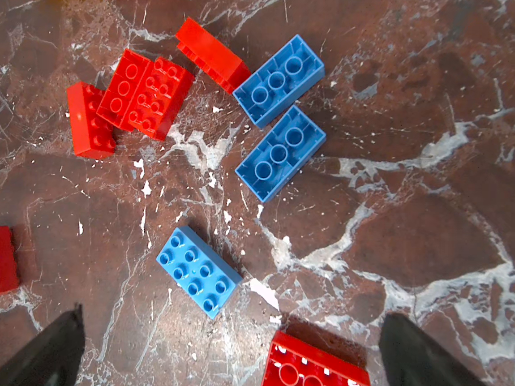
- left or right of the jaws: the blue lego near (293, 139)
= right
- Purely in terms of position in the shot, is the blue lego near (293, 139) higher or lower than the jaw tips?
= higher
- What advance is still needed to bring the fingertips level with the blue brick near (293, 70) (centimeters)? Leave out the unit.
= 17.7
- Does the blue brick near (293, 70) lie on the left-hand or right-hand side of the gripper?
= right
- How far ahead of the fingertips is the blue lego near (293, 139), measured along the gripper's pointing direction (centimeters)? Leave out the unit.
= 14.6
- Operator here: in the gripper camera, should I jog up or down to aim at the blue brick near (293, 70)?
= up
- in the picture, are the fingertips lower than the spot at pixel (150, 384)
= no
